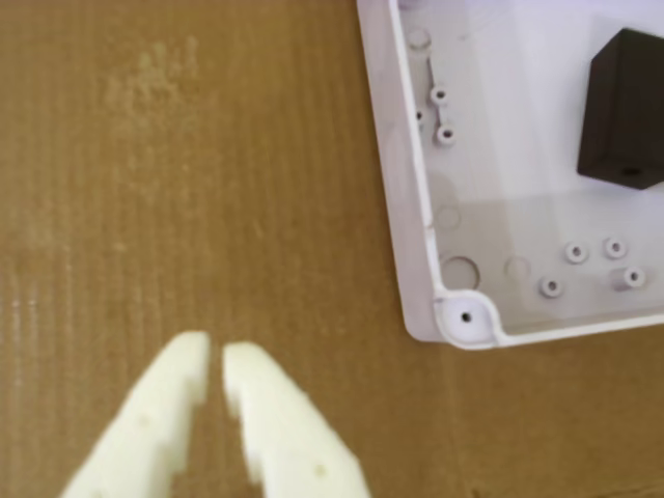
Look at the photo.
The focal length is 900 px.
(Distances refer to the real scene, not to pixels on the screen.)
The estimated distance from pixel [509, 433] to pixel [149, 70] is 127 mm.
The depth at pixel [509, 433] is 200 mm.
The depth of pixel [478, 440] is 199 mm.
Pixel [374, 242] is at a depth of 214 mm.
The picture puts pixel [173, 117] at a depth of 225 mm.
The camera is separated from pixel [149, 70] by 229 mm.
From where the picture was taken, pixel [661, 417] is about 206 mm away.
